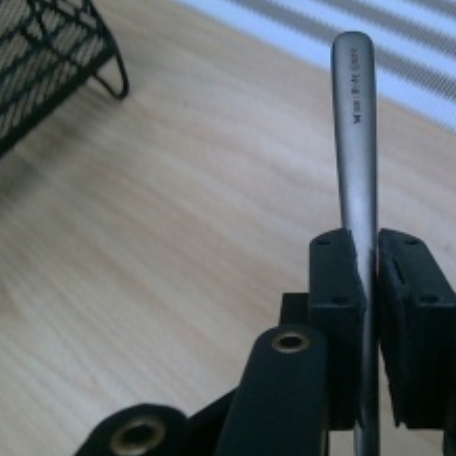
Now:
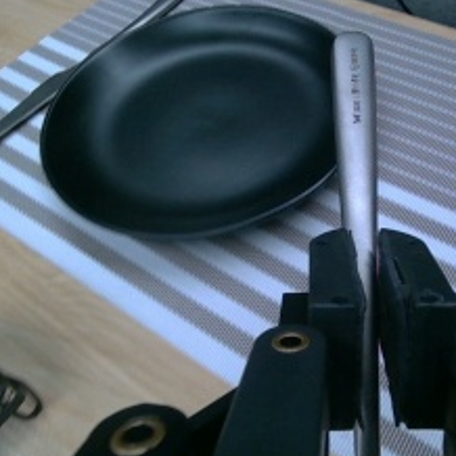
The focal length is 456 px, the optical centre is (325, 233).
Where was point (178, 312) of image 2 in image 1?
[266, 14]
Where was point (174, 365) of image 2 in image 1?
[265, 56]
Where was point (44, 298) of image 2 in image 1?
[121, 6]
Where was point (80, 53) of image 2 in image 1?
out of view
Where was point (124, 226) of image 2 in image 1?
out of view
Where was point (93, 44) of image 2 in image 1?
out of view
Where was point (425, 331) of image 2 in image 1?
on the gripper
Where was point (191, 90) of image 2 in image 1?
out of view
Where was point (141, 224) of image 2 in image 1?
out of view
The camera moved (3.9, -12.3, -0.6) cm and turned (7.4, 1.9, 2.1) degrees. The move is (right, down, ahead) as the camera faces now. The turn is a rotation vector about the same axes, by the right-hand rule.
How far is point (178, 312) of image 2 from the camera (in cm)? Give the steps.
Match in image 1: (266, 14)
Lens distortion: small
Corrected for the turn = (266, 14) rotated by (-7.4, -1.9, -2.1) degrees = (247, 84)
Shift in y = 84 - 312 = -228 px
Pixels from centre = 84 - 233 = -149 px
Depth = (focal length * move down - pixels from centre * move ahead) / shift = (456 * (-12.3) - (-149) * (-0.6)) / (-228) = (-5608.8 - 89.4) / (-228) = -5698.2 / (-228) = 25.0 cm
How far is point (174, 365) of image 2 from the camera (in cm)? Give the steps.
Match in image 1: (265, 56)
Lens distortion: small
Corrected for the turn = (265, 56) rotated by (-7.4, -1.9, -2.1) degrees = (247, 123)
Shift in y = 123 - 365 = -242 px
Pixels from centre = 123 - 233 = -110 px
Depth = (focal length * move down - pixels from centre * move ahead) / shift = (456 * (-12.3) - (-110) * (-0.6)) / (-242) = (-5608.8 - 66) / (-242) = -5674.8 / (-242) = 23.4 cm
